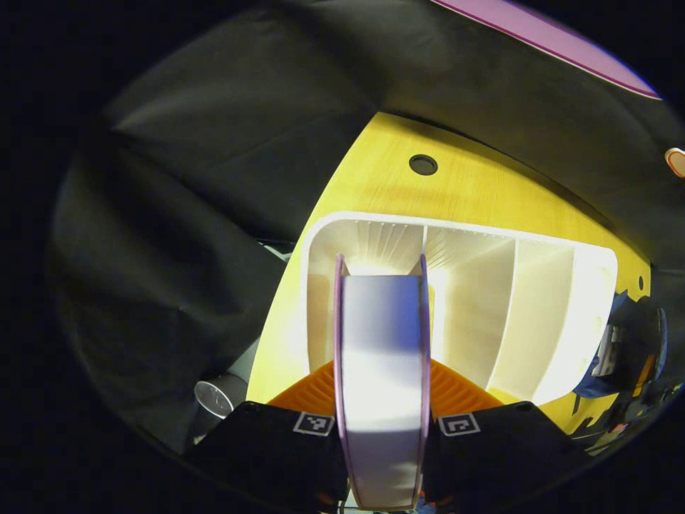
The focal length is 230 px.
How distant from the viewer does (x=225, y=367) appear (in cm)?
91.7

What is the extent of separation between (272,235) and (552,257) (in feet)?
2.435

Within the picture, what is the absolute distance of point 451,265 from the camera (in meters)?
0.273

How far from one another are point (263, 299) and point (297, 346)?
0.503 metres

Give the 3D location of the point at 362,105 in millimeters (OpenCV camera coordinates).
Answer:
(21, -355, 375)

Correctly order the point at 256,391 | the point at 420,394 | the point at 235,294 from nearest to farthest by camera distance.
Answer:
the point at 420,394, the point at 256,391, the point at 235,294

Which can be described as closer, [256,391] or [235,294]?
[256,391]

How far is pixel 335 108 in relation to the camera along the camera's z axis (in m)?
0.366

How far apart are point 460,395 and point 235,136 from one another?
49.1 cm

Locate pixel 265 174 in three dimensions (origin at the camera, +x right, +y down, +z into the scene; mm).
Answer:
(-185, -213, 480)

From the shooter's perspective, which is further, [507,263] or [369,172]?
[369,172]

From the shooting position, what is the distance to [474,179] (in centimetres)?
36.5

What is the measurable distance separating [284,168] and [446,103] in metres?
0.376

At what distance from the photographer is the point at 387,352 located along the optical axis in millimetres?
89

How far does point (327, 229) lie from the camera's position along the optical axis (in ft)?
0.545

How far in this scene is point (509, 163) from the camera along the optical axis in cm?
37.0

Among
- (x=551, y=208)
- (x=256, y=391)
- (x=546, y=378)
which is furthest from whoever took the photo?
(x=551, y=208)

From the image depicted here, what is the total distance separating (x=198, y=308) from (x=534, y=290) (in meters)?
0.734

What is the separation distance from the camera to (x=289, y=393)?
0.092 metres

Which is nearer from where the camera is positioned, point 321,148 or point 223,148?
point 223,148

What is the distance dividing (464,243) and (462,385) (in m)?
0.137

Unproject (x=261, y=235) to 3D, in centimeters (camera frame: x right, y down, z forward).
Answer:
(-26.6, -7.9, 71.0)

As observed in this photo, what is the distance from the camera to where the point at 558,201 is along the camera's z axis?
33.8 centimetres
